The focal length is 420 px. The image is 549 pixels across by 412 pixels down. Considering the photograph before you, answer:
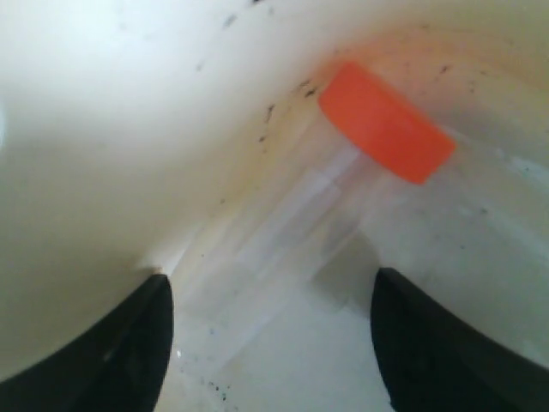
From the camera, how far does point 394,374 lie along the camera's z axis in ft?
0.314

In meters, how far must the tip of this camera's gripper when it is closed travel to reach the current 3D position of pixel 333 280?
0.019

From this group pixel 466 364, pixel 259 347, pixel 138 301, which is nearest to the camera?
pixel 466 364

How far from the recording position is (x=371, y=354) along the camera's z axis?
0.118m

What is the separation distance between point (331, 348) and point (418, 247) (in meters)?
0.040

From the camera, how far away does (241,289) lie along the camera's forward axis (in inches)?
5.23

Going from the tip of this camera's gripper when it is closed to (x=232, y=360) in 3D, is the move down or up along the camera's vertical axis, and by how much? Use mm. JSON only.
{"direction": "down", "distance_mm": 25}

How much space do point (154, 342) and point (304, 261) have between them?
4.8 cm

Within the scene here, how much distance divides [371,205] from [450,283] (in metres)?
0.029

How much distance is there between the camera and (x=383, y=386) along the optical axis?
0.103 m

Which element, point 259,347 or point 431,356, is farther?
point 259,347

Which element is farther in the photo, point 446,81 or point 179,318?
point 179,318

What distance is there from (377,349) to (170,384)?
0.266 feet

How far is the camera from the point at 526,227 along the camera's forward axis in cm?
10.3

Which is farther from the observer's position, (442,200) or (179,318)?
(179,318)

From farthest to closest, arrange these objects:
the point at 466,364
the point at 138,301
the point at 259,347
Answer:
1. the point at 259,347
2. the point at 138,301
3. the point at 466,364

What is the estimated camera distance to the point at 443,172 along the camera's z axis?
10.9 centimetres

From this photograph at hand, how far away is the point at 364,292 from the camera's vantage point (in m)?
0.121

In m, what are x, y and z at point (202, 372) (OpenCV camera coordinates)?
(-0.024, 0.063, 0.145)

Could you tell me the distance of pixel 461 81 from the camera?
0.104 meters

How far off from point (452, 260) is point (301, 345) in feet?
0.170

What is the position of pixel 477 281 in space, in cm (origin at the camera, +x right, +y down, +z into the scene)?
(5.2, 2.4, 10.9)

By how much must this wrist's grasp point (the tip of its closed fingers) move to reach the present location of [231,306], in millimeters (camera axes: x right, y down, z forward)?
(-13, 6, 15)

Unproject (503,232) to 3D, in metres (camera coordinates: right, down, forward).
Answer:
(0.057, 0.011, 0.105)

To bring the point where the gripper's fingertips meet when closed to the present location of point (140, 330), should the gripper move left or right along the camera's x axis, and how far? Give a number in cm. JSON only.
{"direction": "left", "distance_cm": 2.7}

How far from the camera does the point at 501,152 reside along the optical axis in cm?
10.3

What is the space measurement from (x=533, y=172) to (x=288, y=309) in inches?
2.99
